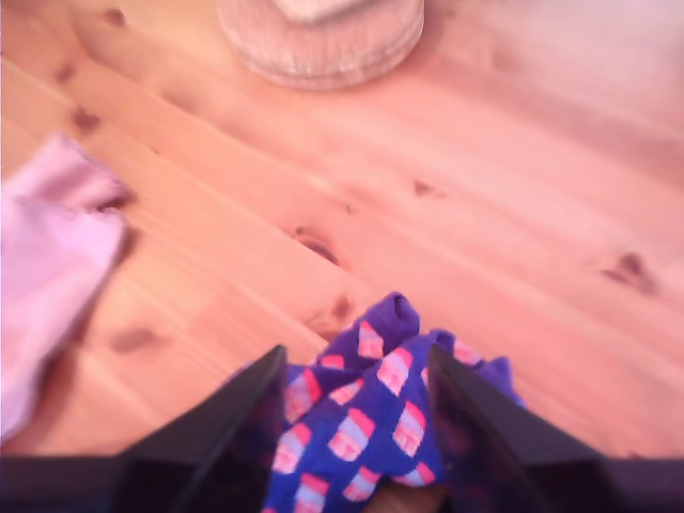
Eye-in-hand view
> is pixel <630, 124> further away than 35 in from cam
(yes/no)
no
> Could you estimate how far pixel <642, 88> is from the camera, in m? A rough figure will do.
It's about 0.40 m away.
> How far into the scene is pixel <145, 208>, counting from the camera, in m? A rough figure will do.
Somewhere near 0.36 m.
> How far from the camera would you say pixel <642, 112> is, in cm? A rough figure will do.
Somewhere near 38 cm.
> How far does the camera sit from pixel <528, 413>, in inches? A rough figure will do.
4 in, roughly.
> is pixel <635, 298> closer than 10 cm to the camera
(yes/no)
no
